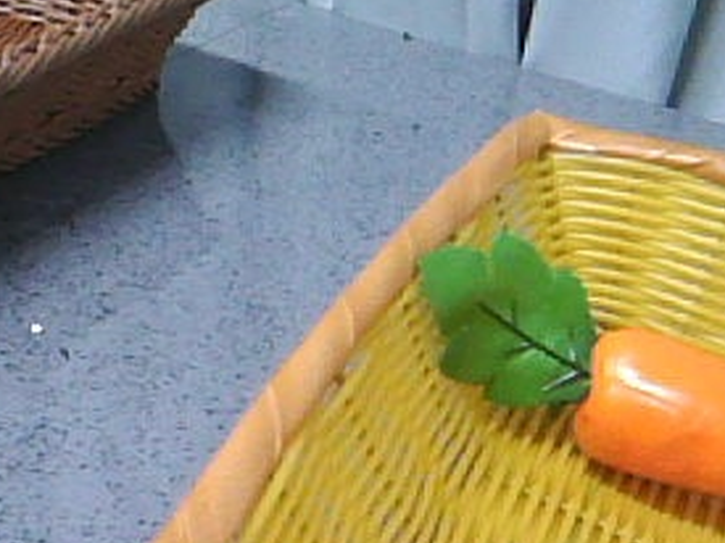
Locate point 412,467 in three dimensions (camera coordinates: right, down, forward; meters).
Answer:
(0.013, 0.052, 0.339)

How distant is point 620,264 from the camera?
17.60 inches

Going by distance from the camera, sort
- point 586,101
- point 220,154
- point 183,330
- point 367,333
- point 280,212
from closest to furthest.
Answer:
point 367,333
point 183,330
point 280,212
point 220,154
point 586,101

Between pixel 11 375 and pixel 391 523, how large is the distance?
14.2 cm

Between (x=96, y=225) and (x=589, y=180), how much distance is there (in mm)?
182

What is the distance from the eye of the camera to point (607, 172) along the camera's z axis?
1.471ft

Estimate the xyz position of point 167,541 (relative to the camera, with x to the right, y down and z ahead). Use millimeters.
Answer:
(-38, 53, 249)

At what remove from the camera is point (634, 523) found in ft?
1.19

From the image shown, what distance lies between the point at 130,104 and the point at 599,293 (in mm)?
244

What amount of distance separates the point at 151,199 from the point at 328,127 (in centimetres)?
11.1

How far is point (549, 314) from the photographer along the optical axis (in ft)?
1.25

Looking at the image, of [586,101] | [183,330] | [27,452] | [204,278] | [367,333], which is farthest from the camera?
[586,101]

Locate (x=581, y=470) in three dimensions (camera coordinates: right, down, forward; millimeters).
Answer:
(64, 58, 380)

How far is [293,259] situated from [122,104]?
0.444 ft

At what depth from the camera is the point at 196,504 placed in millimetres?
260

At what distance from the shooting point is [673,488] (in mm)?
379

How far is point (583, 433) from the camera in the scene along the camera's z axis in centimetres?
37.2

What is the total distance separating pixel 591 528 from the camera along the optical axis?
1.171 feet

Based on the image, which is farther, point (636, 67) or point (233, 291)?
point (636, 67)

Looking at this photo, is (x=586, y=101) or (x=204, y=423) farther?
(x=586, y=101)

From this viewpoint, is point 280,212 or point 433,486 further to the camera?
point 280,212

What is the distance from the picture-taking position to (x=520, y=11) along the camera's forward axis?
0.68 meters

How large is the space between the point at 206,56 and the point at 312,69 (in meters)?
0.05
